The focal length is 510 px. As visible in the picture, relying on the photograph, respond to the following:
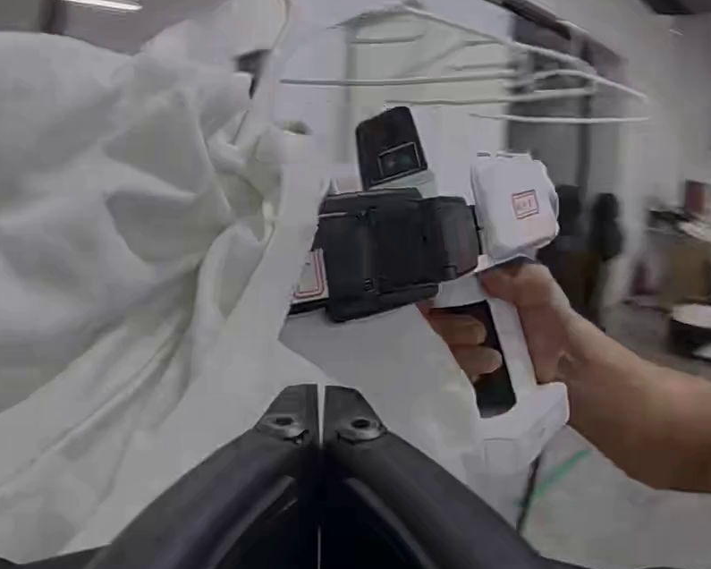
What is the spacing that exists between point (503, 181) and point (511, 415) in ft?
0.45

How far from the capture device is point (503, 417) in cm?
29.4

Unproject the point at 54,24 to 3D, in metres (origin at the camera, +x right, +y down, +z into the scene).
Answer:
(-0.302, -0.244, 0.397)

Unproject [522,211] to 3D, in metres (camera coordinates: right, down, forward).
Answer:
(0.093, -0.037, 0.270)

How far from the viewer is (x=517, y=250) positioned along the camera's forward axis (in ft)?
0.88

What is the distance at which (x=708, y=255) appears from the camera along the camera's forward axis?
10.574 ft

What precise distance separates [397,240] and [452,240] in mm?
25

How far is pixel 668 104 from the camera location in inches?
184.76

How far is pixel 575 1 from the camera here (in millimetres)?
3271

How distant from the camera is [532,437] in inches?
11.34

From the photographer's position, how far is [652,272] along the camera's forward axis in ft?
14.03

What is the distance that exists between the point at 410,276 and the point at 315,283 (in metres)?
0.04

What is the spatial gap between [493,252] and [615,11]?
4765 mm

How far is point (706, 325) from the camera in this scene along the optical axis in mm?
3067

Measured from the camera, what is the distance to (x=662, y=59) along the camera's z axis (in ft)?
14.73

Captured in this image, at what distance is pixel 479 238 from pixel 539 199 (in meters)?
0.07

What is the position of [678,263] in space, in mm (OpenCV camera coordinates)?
(2523, -41, 3517)
